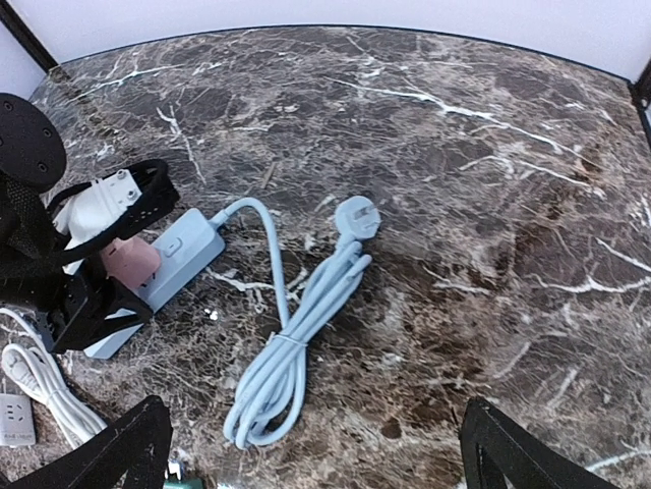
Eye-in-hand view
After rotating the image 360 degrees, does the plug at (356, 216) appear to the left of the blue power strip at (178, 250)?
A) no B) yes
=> A)
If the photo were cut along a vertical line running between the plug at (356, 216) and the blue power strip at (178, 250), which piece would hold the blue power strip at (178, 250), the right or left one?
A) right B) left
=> B)
